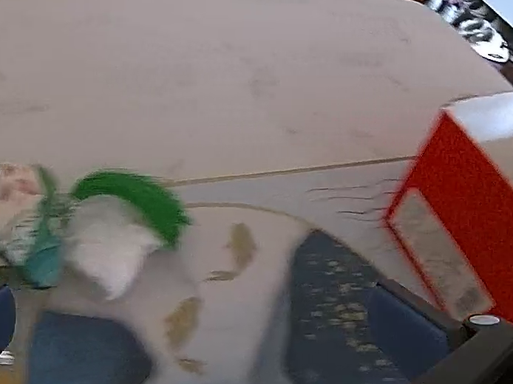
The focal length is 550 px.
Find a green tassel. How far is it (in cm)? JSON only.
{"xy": [140, 201], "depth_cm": 32.7}
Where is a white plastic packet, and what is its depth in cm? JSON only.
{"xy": [110, 253], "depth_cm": 30.5}
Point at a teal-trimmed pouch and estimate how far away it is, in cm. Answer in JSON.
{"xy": [14, 216], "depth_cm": 26.9}
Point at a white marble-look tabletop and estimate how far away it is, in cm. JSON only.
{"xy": [51, 76], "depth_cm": 44.2}
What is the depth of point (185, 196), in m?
0.376
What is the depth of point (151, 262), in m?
0.333
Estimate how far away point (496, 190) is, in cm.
28.5
